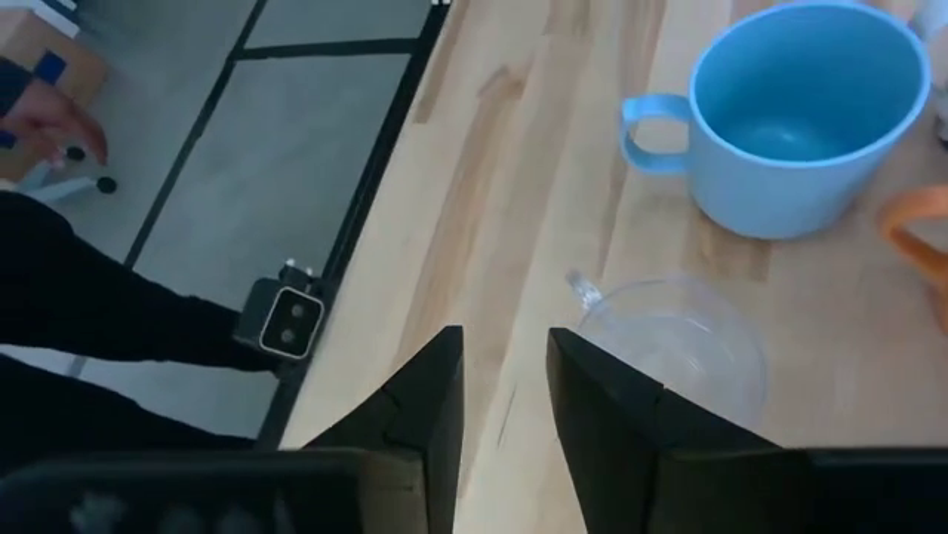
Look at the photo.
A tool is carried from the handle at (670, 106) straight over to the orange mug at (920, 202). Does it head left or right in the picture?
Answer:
Right.
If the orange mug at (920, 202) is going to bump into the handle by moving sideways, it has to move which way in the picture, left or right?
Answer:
Left.
